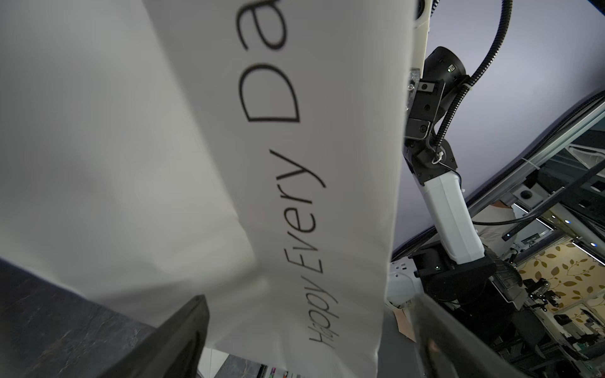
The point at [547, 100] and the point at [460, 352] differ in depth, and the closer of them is the point at [460, 352].
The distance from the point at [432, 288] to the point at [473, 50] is 56.2cm.
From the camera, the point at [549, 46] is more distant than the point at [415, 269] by 7.6cm.
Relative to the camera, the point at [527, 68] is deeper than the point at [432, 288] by 12.7cm.
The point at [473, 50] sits 54.3cm from the camera.
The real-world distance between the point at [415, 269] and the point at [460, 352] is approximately 42.3cm.
